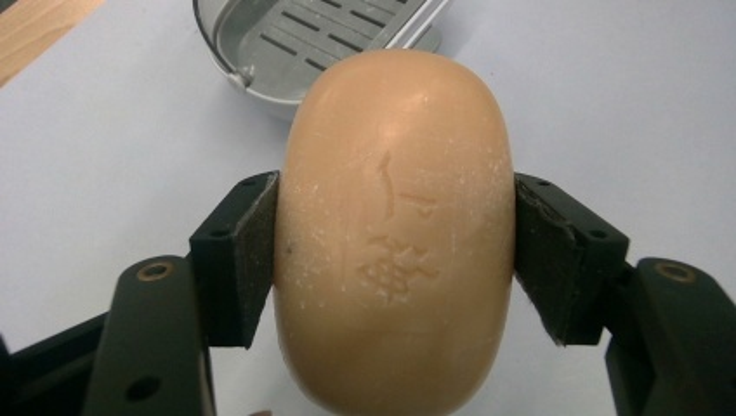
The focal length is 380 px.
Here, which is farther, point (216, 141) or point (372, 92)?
point (216, 141)

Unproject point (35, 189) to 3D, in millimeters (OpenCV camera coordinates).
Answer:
(-172, -10, 193)

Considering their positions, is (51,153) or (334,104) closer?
(334,104)

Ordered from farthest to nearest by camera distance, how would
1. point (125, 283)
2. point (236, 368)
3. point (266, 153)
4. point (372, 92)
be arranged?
1. point (266, 153)
2. point (236, 368)
3. point (372, 92)
4. point (125, 283)

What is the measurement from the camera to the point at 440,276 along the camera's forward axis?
8.1 cm

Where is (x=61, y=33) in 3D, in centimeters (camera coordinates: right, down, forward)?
(-19.2, -11.0, 23.5)

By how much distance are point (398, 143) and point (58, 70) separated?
22.7 cm

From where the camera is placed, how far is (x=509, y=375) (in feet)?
0.59

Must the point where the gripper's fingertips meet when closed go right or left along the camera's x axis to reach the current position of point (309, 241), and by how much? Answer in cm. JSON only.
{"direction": "left", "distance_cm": 1.8}

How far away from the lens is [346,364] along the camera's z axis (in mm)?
81

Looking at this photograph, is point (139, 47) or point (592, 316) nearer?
point (592, 316)

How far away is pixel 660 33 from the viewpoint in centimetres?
22.4

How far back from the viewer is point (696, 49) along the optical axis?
0.22 metres

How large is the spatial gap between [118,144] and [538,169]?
0.738ft

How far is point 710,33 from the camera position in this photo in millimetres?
225

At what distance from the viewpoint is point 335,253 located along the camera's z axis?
0.268ft

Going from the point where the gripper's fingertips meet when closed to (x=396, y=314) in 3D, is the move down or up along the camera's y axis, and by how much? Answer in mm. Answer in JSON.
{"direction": "down", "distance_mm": 27}

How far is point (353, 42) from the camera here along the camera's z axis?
0.572 ft

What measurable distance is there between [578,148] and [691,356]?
0.18 metres

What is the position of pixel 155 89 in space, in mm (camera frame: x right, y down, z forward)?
(-118, -66, 207)

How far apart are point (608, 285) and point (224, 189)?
0.569 ft

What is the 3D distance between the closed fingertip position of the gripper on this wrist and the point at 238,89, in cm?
9.0

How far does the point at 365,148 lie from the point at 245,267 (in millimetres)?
36

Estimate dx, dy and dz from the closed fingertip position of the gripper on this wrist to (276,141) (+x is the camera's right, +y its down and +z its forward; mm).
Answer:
(-54, -31, 94)

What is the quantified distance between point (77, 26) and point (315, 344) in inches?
9.62

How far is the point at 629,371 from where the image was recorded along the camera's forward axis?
0.07m

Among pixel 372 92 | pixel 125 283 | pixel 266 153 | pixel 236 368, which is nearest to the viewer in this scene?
pixel 125 283
